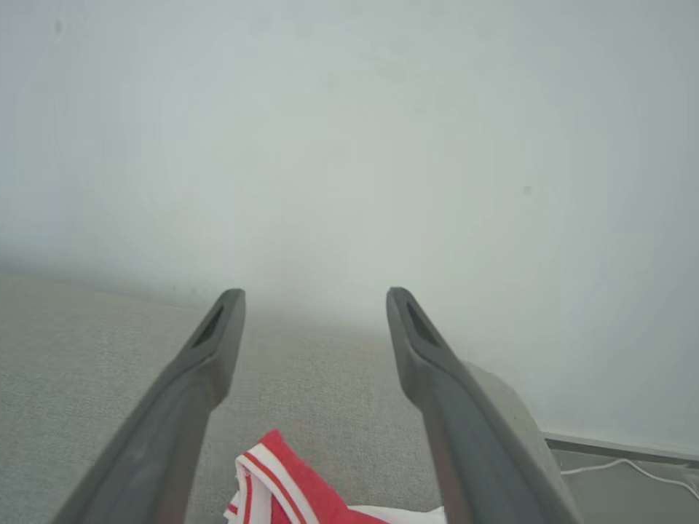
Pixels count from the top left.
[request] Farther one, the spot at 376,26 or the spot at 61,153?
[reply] The spot at 61,153.
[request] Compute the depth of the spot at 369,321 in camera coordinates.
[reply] Roughly 585 mm.
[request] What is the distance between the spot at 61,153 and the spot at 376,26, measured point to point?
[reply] Roughly 402 mm.
